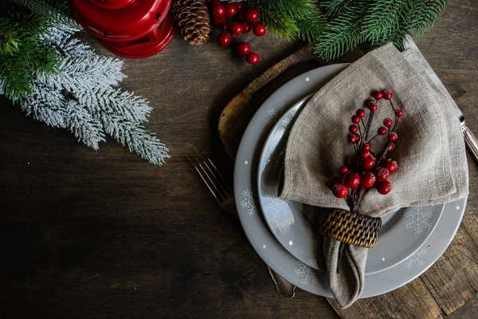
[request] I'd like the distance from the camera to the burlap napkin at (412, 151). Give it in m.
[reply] 0.661 metres
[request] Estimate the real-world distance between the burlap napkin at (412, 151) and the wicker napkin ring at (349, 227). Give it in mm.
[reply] 106 millimetres
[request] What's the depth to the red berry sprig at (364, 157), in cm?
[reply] 64.8 centimetres
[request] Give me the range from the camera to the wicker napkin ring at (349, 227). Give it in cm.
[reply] 65.8 centimetres
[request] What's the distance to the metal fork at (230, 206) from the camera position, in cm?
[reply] 73.7 centimetres
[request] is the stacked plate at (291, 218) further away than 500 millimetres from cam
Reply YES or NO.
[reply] YES
